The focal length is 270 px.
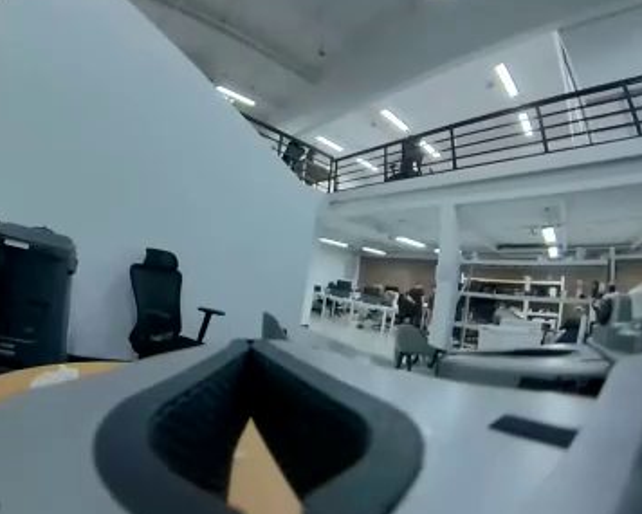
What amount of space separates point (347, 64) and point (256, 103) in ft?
9.924

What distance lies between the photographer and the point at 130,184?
176.7 cm

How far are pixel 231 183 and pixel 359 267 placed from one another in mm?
5980

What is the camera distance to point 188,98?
2028 mm

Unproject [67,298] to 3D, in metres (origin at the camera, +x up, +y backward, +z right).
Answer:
(-0.312, -1.159, -1.423)

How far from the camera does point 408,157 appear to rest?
474.9 cm

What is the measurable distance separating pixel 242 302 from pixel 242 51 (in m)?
5.757

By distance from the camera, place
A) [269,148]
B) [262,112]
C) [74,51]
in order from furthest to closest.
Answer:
1. [262,112]
2. [269,148]
3. [74,51]

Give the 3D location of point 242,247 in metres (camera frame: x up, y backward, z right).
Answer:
(0.077, -2.608, -0.763)

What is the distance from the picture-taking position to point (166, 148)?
1.948 metres

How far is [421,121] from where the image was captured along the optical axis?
21.970ft

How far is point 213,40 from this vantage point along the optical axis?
4571 mm

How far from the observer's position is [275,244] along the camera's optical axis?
2904 mm

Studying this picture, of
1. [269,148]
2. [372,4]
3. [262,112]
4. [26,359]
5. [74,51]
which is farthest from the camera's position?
[262,112]

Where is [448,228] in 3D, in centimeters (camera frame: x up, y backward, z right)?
(35.7, -379.7, 177.7)

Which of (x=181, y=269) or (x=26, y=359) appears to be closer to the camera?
(x=26, y=359)

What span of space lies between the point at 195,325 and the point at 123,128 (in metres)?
1.858

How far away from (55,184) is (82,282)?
2.587 ft

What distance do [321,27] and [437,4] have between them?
2.290 meters

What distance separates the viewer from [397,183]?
14.109 ft

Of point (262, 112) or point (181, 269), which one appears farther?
point (262, 112)

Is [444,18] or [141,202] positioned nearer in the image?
[141,202]

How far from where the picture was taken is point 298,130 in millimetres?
6804
